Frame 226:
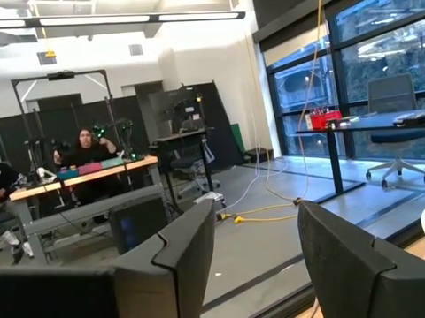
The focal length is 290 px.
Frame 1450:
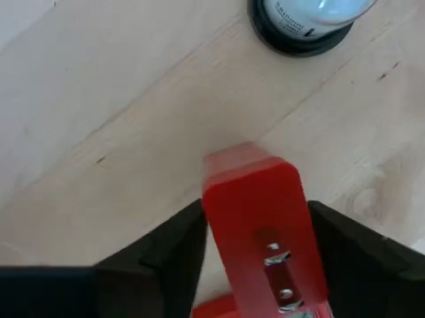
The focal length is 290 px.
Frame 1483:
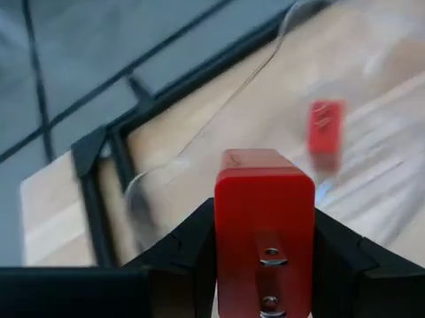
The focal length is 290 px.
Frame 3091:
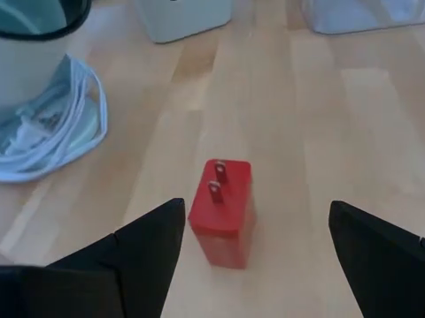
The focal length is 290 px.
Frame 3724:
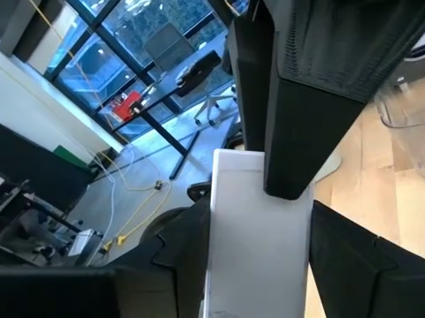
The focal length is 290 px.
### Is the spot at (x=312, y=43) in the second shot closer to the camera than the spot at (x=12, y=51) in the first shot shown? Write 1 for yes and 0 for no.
1

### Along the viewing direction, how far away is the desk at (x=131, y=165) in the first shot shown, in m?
About 2.66 metres.

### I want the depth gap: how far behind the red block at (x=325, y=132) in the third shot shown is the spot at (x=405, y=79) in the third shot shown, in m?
About 0.05 metres.

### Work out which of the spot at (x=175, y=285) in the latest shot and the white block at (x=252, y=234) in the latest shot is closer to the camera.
The spot at (x=175, y=285) in the latest shot.

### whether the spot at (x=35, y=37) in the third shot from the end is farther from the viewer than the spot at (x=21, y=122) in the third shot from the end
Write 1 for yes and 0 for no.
1

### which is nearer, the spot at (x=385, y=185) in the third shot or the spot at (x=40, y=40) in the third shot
The spot at (x=385, y=185) in the third shot.

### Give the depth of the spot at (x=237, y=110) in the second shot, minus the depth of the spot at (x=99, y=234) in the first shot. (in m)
-2.93 metres.

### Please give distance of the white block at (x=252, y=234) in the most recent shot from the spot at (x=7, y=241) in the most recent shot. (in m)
About 3.66 metres.

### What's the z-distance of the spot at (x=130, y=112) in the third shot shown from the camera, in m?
About 0.39 metres.

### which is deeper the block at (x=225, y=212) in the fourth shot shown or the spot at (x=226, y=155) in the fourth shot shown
The spot at (x=226, y=155) in the fourth shot shown.

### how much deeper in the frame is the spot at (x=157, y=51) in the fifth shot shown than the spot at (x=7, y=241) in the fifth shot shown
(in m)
About 0.47 metres.

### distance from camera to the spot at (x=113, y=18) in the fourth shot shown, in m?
About 0.50 metres.

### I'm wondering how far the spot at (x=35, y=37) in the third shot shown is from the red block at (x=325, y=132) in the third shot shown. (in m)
About 2.56 metres.

